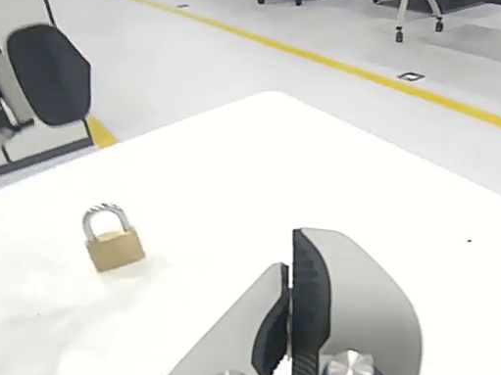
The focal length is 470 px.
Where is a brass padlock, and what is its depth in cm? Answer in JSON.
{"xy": [110, 250], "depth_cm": 41.0}
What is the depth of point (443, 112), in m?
2.11
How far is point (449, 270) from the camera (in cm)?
37.0
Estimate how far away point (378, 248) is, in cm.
39.7
